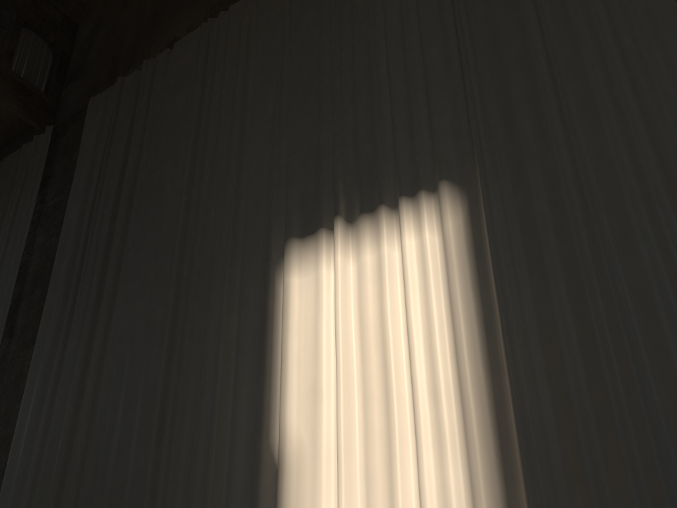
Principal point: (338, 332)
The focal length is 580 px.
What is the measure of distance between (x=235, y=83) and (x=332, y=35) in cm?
148

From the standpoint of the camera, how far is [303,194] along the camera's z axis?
580cm

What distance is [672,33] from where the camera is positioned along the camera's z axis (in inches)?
167

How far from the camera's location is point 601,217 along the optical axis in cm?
405

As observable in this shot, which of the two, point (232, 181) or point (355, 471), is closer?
point (355, 471)

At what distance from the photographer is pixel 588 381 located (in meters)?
3.69

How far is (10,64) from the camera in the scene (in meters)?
9.83

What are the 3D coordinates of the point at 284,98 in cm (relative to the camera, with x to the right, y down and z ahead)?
(-61, -264, 657)

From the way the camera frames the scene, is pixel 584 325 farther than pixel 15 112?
No

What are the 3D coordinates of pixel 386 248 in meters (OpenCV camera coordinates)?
(0.41, -0.72, 4.95)

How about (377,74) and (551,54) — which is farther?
(377,74)

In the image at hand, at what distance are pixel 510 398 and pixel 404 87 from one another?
130 inches

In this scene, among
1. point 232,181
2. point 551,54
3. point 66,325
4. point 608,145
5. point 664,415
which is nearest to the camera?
point 664,415

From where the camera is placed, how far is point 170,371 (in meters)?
5.98

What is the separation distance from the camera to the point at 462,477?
395 cm

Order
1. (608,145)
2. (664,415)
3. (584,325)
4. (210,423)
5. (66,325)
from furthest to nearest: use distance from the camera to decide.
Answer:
(66,325)
(210,423)
(608,145)
(584,325)
(664,415)

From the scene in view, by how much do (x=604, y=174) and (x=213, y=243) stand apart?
3.90 metres

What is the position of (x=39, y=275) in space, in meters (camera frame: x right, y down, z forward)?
(-4.42, -0.84, 8.60)

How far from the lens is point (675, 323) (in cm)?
352

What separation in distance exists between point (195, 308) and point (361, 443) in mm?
2539

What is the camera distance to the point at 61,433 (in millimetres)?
6659

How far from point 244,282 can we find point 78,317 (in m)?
2.80

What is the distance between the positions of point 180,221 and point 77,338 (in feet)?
6.51
